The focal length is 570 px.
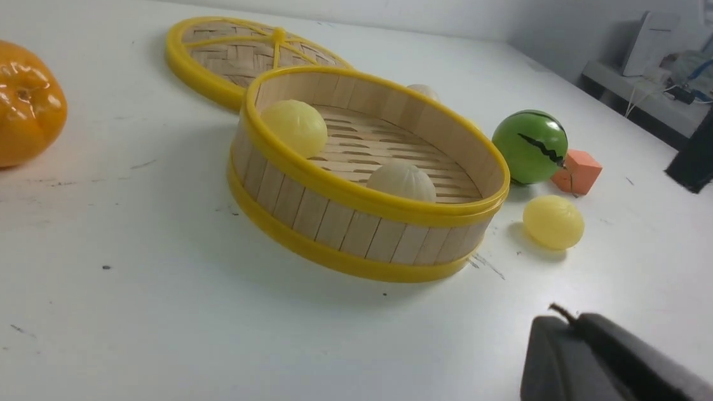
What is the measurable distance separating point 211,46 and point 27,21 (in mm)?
179

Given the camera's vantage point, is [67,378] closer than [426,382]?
Yes

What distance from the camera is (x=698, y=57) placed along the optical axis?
1.50m

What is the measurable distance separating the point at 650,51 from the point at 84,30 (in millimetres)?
1321

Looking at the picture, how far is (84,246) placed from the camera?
34.1cm

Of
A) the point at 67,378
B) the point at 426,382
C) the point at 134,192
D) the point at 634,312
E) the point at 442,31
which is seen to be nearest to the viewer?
the point at 67,378

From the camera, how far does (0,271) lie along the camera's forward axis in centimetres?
30.7

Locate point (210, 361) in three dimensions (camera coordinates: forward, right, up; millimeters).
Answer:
(301, -78, -86)

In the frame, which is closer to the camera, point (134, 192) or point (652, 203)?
point (134, 192)

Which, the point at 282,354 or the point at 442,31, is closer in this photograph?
the point at 282,354

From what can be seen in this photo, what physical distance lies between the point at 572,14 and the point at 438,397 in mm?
1095

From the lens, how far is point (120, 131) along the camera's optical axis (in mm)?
457

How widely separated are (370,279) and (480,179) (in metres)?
0.16

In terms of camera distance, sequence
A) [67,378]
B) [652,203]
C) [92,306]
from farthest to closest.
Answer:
1. [652,203]
2. [92,306]
3. [67,378]

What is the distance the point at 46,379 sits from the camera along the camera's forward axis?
0.867 feet

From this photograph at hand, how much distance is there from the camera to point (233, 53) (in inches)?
23.25

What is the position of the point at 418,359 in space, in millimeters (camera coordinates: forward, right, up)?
(353, 38, -98)

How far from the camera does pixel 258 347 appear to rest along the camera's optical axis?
321mm

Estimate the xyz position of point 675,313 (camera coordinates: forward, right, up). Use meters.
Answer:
(0.501, 0.275, -0.098)

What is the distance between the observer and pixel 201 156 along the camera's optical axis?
1.528 feet

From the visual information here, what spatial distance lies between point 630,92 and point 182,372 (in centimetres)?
133.5

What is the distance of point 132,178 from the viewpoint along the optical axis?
0.41 meters

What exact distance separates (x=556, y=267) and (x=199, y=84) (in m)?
0.37
